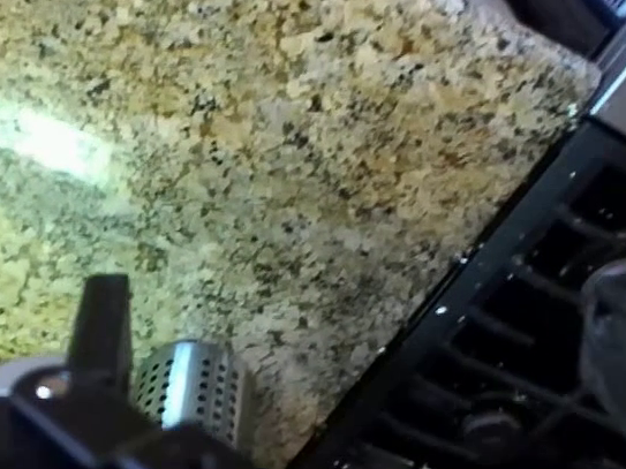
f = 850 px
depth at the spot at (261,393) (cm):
85.4
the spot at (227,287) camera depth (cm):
77.8
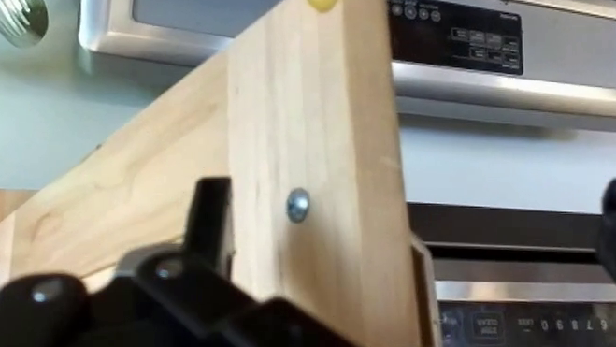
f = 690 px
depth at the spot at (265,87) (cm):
18.8
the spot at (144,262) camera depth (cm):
11.5
